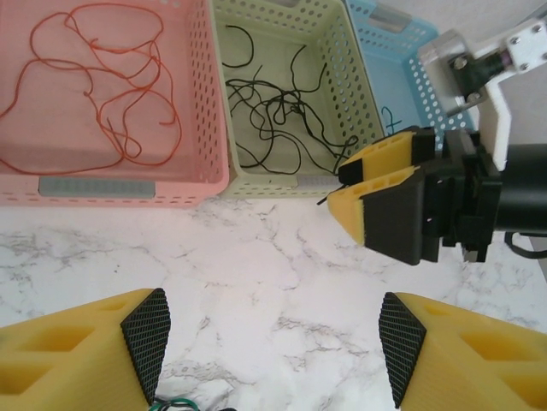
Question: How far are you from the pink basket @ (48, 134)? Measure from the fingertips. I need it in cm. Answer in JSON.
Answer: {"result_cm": 33.1}

